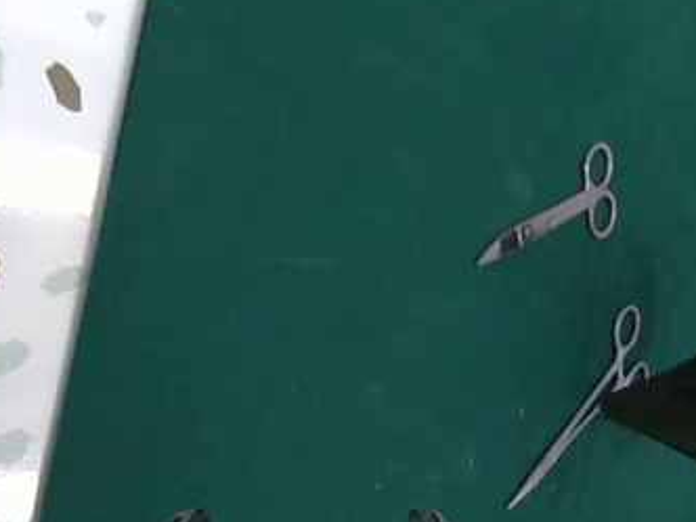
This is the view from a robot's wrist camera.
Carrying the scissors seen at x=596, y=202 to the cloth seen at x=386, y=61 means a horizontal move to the left in the frame.
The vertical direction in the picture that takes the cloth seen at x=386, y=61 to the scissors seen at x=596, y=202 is down.
